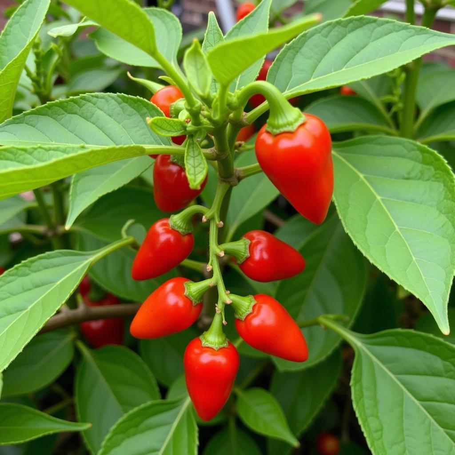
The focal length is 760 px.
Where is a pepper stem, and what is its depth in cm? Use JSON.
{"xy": [277, 105], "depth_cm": 29.2}
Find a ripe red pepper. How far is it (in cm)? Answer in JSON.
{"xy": [300, 165], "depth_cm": 29.2}
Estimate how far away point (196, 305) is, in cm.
33.4
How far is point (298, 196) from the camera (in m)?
0.303
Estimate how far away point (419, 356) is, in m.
0.363
